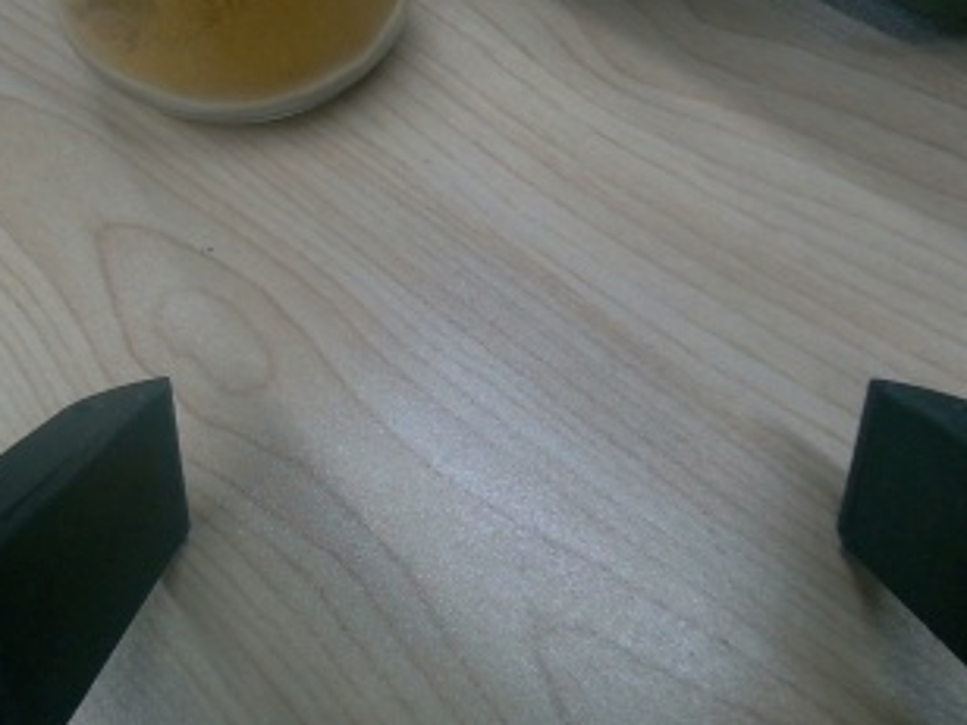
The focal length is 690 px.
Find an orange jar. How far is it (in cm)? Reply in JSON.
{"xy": [227, 51], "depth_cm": 10.1}
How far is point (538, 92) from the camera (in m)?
0.122
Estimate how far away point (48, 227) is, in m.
0.110
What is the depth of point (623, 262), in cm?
10.5
